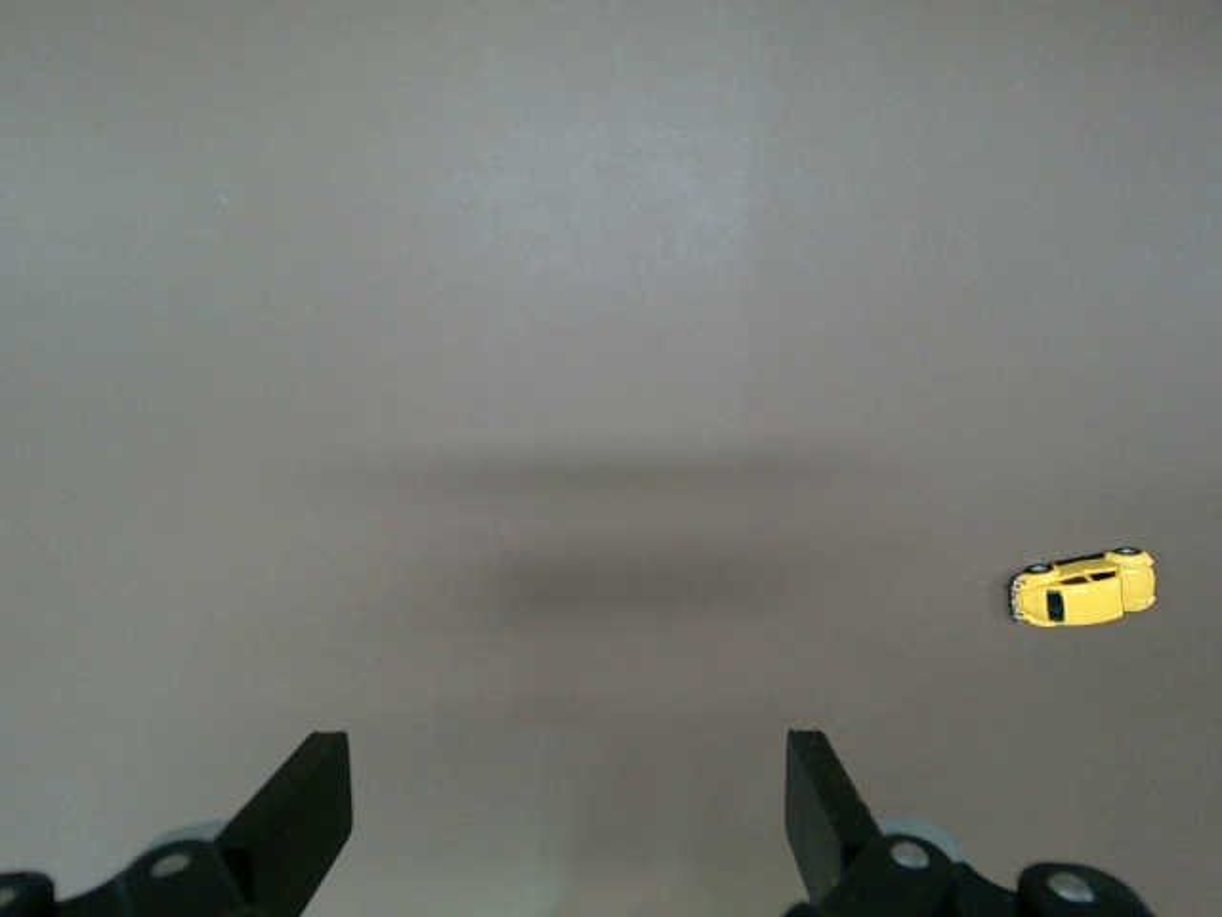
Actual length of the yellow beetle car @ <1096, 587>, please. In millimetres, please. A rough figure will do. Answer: 107 millimetres
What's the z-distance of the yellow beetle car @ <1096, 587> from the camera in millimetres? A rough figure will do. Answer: 550 millimetres
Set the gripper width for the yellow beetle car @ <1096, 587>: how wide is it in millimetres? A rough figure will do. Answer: 50 millimetres
